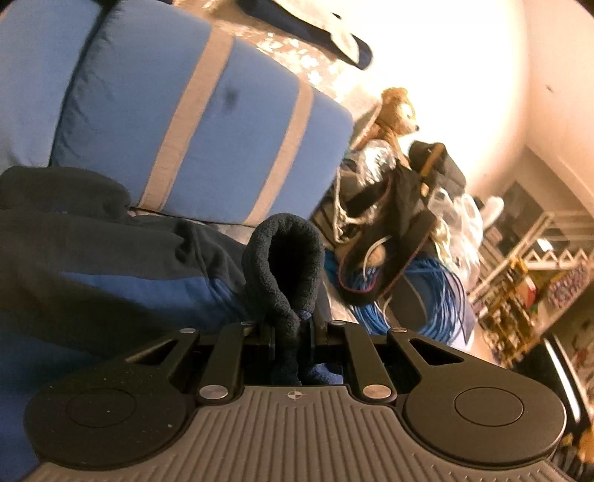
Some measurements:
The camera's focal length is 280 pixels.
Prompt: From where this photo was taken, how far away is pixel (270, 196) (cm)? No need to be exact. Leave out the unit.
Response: 54

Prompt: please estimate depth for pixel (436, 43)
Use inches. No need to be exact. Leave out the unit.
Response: 33

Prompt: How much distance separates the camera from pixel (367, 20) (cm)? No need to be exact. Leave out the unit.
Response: 66

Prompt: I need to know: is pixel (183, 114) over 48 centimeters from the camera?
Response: No

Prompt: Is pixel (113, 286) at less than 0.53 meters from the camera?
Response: Yes

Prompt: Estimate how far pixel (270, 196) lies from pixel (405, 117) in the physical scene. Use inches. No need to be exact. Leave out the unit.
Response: 26

